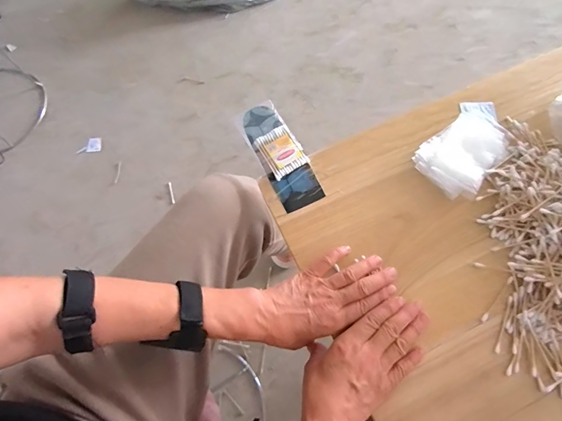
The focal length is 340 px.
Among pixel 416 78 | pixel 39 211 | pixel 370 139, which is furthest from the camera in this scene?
pixel 416 78

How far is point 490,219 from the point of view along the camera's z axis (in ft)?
1.480

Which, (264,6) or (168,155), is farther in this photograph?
(264,6)

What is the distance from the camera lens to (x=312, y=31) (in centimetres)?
123.4

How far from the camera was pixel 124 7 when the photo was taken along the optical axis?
4.191 ft

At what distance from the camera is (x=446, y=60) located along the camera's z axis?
3.881ft

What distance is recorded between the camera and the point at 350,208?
0.471 meters

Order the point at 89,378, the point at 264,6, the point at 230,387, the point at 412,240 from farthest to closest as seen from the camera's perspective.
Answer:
the point at 264,6 → the point at 230,387 → the point at 412,240 → the point at 89,378

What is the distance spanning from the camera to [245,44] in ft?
4.036

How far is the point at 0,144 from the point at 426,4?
1.554 meters

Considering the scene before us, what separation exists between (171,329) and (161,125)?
908 millimetres

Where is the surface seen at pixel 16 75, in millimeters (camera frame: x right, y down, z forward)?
(-912, -466, 1189)

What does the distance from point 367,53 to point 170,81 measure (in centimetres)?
69.8

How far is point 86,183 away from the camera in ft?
3.500

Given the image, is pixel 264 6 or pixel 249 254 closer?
pixel 249 254

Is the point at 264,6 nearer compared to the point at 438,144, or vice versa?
the point at 438,144

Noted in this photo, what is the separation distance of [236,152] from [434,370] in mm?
858

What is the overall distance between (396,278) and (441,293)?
55 millimetres

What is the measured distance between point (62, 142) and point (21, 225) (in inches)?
11.31

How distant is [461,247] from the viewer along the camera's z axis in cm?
44.7

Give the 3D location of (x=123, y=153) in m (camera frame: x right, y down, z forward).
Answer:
(-0.495, -0.178, 1.082)

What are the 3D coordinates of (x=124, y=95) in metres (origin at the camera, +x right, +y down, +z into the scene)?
(-0.506, -0.373, 1.113)

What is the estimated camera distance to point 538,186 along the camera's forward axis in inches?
17.63
